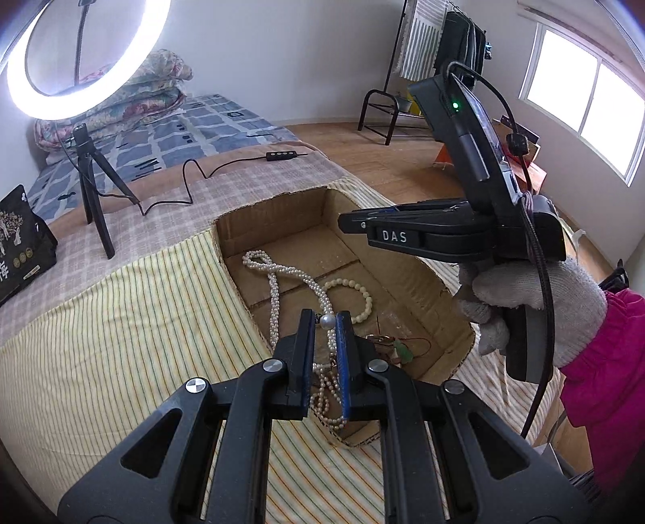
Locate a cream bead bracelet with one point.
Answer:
(355, 298)

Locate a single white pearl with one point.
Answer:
(327,321)

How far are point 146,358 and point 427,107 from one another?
0.998 ft

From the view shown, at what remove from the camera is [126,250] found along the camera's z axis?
10.82 inches

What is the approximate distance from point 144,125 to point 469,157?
1.126 m

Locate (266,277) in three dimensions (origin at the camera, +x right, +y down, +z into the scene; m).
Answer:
(-0.065, 0.026, 0.277)

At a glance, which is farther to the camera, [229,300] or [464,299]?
[229,300]

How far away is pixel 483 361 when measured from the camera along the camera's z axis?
0.772 ft

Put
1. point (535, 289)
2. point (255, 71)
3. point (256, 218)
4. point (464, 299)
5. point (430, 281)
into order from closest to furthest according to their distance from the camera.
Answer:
point (535, 289)
point (464, 299)
point (430, 281)
point (256, 218)
point (255, 71)

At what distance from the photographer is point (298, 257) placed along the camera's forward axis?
30.6 centimetres

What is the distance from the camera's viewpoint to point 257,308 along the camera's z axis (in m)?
0.248

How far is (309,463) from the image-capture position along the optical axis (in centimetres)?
15.3

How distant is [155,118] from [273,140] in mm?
628

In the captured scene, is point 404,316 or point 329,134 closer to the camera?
point 404,316

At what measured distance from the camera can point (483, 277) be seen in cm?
11.8

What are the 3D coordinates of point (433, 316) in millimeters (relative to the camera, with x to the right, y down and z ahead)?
(120, 68, 247)

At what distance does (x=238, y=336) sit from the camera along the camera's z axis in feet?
0.743

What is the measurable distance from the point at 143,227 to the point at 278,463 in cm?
36.4

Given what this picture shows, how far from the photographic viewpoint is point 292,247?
12.46 inches
